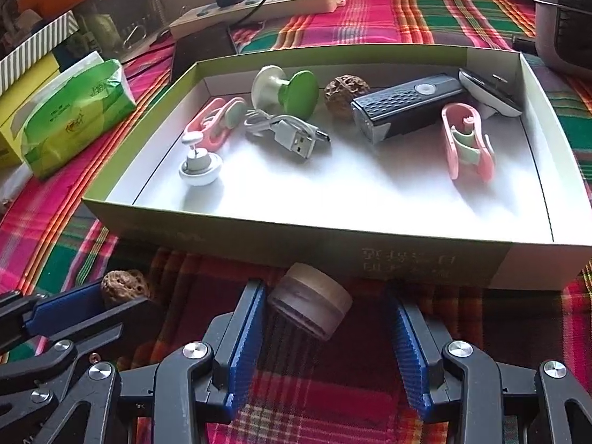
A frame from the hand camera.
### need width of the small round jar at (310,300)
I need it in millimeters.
That'd be about 26 mm.

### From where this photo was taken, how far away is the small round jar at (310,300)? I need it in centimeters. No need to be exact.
11 cm or so.

